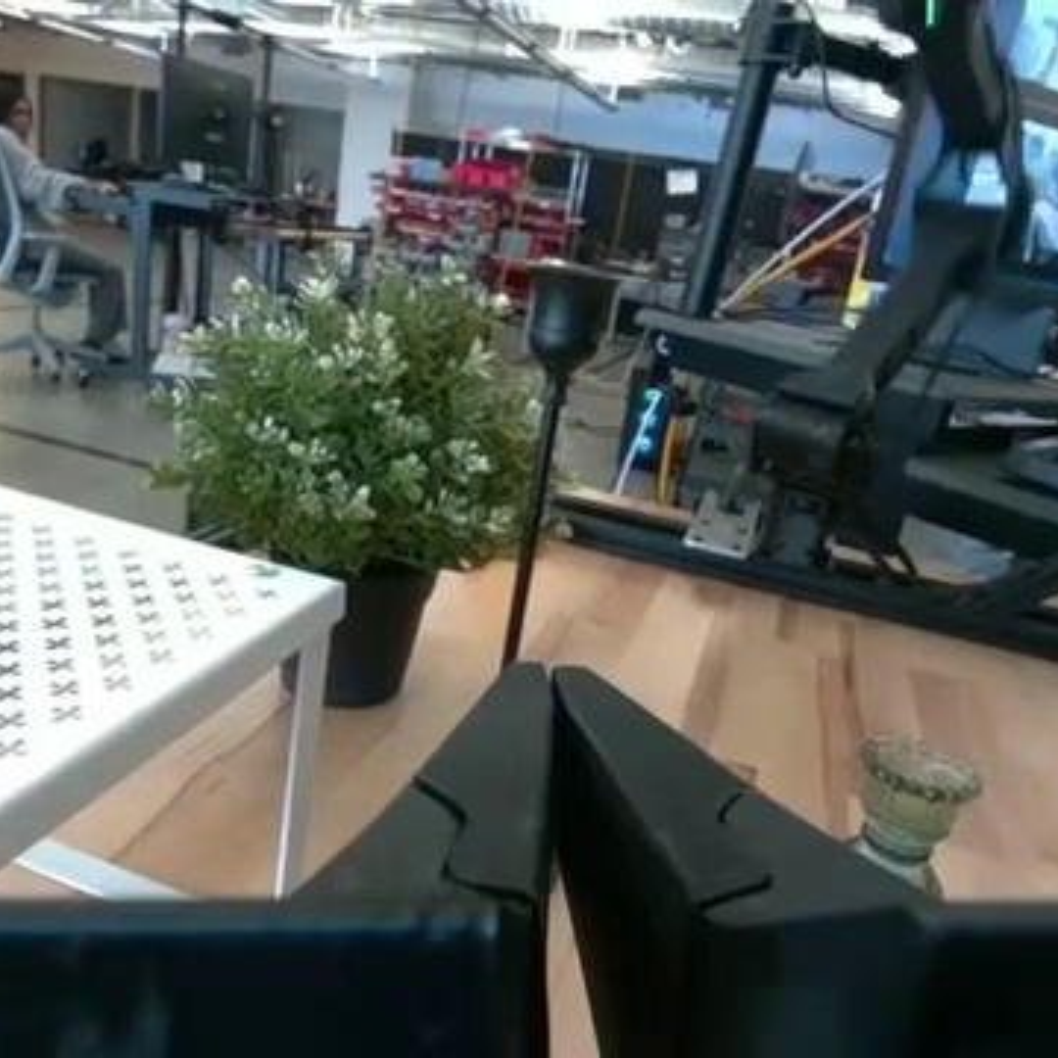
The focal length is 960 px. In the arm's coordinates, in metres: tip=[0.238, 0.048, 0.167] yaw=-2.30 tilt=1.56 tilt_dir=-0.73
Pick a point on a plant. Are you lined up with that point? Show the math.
Plant: pixel (354, 412)
Where the gripper would land if lowered vertically: below the image
Gap right in the image ~ -0.054 m
Gap up in the image ~ 0.310 m
Image right, in the arm's axes = (cos(yaw), sin(yaw)) = (cos(-2.30), sin(-2.30)) = (-0.666, -0.746)
Image up, in the arm's axes = (-sin(yaw), cos(yaw)) = (0.746, -0.666)
Move = gap right * image right + gap up * image up = -0.054 * (-0.666, -0.746) + 0.310 * (0.746, -0.666) = (0.267, -0.166) m
Target = tip + move = (0.238, 0.048) + (0.267, -0.166) = (0.505, -0.118) m
Distance to move = sqrt(0.267**2 + (-0.166)**2) = 0.314 m
Lined up (within 0.02 m)? 0.314 >= 0.02, so no
